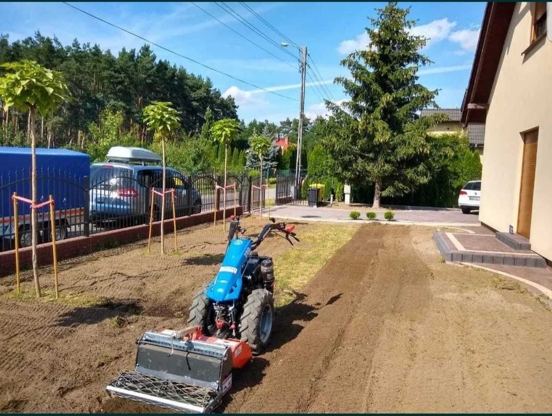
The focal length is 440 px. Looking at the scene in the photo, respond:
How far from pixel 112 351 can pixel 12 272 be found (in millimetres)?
4284

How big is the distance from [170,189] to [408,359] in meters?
8.78

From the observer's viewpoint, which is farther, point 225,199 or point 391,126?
point 391,126

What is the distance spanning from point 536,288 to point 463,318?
2489 millimetres

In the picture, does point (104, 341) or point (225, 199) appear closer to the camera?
point (104, 341)

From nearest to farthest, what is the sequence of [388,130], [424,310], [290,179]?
1. [424,310]
2. [388,130]
3. [290,179]

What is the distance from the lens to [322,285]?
7559mm

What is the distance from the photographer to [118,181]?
11.2 meters

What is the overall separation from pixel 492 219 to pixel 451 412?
11227 mm

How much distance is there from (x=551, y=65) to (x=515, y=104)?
2584 millimetres

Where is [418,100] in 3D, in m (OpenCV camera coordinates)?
(6.77, -5.13, 20.94)

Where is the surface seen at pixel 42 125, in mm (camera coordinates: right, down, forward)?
(-19934, -7030, 37594)

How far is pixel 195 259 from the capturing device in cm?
943

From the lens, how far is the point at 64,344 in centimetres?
469

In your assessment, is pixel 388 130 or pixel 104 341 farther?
pixel 388 130

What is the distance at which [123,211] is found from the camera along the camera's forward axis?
444 inches

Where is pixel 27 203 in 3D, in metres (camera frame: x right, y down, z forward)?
(-5.24, -0.10, 9.27)

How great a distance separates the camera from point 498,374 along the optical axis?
4.26 metres

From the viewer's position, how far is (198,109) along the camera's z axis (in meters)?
57.1

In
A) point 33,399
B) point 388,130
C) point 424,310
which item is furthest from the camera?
point 388,130

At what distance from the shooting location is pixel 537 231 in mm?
9422

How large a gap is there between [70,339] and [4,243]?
5279 millimetres

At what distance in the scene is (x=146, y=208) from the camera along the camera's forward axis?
39.6 feet
